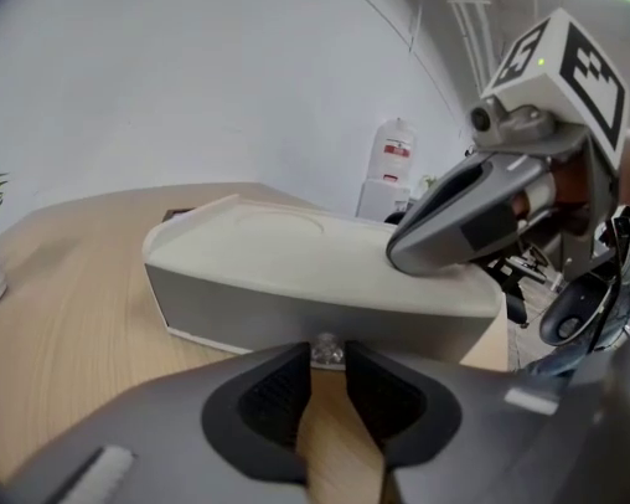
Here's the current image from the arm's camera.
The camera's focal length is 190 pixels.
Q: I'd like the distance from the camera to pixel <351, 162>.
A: 122.6 centimetres
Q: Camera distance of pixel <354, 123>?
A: 108.6 centimetres
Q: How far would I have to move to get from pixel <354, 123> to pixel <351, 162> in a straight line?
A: 26.2 centimetres
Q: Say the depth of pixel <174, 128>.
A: 54.6 centimetres
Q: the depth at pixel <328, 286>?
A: 10.0 centimetres
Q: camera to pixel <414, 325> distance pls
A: 9.7 centimetres
